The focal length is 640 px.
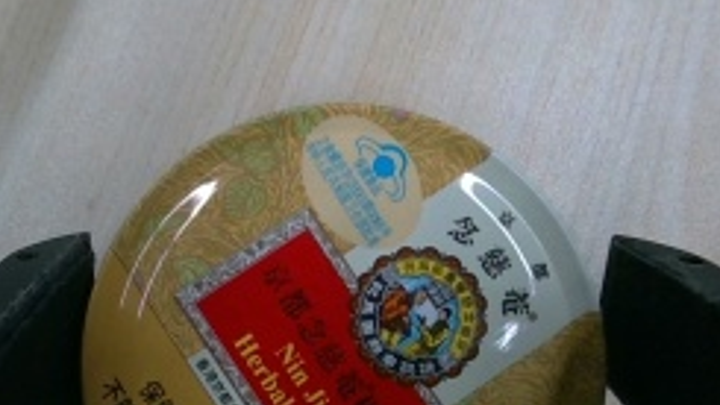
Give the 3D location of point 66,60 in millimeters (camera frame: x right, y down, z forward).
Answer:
(-50, -24, 105)

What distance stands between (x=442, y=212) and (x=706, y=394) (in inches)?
1.48

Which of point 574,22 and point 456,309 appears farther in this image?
point 574,22

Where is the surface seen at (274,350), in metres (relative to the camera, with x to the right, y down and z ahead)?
(-0.011, 0.020, 0.083)

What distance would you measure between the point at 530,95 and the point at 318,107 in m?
0.05

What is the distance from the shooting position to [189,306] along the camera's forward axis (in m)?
0.08

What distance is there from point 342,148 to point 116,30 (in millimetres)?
49

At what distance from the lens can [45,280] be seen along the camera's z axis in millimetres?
74

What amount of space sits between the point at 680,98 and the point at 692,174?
0.01 metres

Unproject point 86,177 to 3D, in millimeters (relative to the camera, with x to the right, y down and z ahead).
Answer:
(-46, -4, 104)

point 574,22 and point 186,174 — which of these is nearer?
point 186,174

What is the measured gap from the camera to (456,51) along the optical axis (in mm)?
116

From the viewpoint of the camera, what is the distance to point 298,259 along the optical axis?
0.278ft

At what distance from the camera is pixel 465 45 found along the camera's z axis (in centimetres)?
11.6

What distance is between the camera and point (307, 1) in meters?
0.11

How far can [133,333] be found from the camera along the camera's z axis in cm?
8.1

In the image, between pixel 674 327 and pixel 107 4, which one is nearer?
pixel 674 327

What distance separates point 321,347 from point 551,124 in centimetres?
6.1

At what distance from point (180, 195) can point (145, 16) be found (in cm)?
4.2

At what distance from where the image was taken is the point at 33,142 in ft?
0.34

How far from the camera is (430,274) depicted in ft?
0.29
